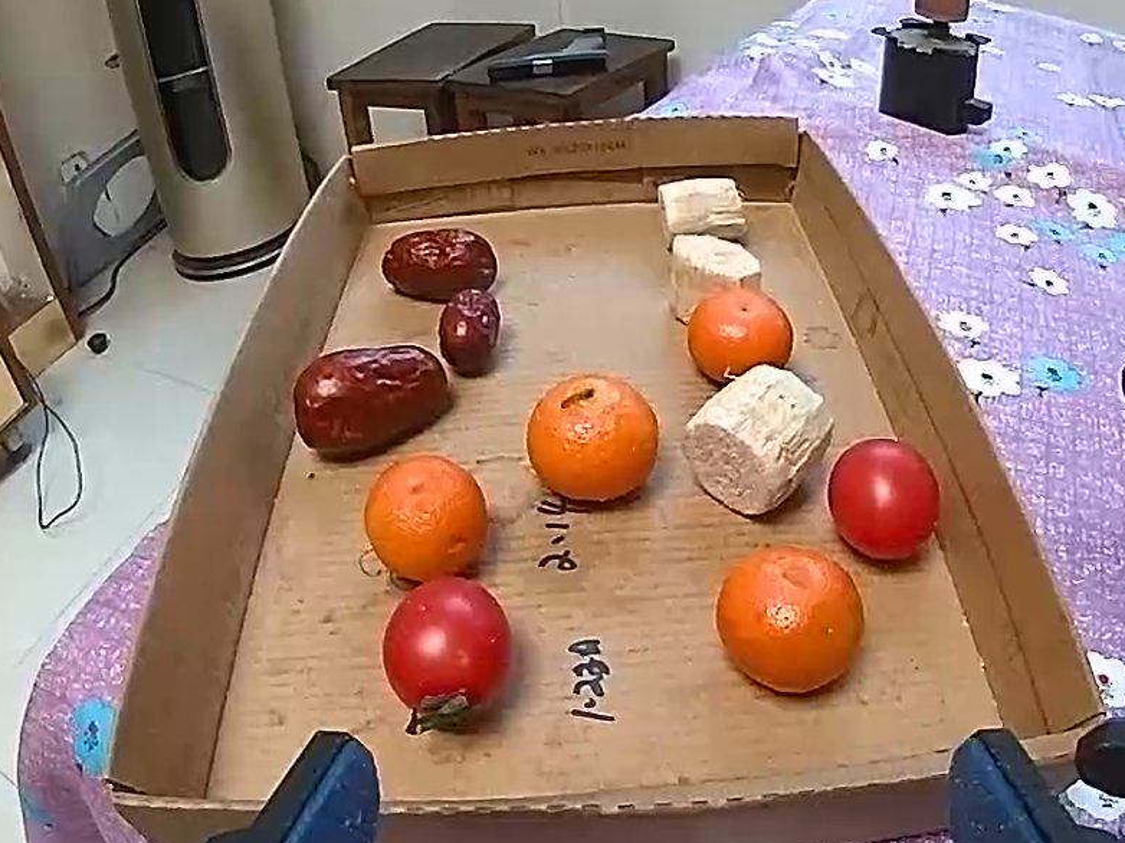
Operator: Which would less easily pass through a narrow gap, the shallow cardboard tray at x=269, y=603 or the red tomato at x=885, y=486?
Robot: The shallow cardboard tray
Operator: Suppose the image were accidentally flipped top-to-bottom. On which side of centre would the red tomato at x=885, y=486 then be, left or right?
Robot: Right
